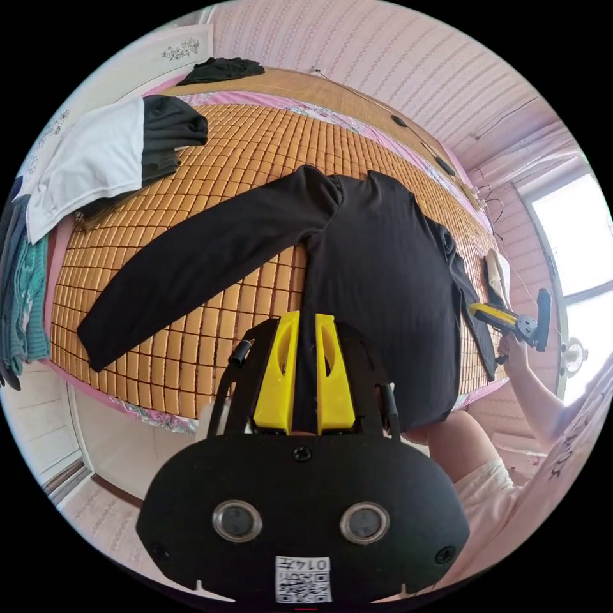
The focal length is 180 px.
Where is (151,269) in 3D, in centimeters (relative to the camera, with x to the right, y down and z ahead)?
(-24.1, -6.6, 20.4)

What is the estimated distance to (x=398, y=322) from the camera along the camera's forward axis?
32.8 centimetres

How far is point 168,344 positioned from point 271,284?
0.578ft

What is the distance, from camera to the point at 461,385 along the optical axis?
0.386m

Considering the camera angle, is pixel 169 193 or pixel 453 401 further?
pixel 453 401

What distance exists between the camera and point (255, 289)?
0.258 meters

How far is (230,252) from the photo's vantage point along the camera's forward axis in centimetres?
24.8

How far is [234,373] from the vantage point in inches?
3.03

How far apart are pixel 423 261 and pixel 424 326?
165 millimetres

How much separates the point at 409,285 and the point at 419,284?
3.9 cm

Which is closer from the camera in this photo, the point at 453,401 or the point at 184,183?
the point at 184,183

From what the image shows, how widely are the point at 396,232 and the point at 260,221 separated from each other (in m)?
0.311

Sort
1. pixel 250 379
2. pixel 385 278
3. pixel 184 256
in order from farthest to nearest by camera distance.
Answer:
pixel 385 278 → pixel 184 256 → pixel 250 379

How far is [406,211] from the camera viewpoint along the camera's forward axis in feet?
1.331

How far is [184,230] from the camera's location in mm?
229

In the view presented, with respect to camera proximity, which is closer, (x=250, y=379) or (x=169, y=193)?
(x=250, y=379)

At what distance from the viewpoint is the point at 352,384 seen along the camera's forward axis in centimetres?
7.4

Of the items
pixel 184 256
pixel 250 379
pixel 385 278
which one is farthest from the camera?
pixel 385 278

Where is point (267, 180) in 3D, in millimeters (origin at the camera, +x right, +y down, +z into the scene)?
(-83, -263, 294)

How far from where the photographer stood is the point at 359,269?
317 mm

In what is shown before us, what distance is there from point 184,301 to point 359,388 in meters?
0.252

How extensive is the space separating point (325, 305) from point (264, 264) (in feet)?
0.380

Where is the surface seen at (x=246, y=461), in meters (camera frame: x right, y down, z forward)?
(-0.020, 0.046, 0.042)
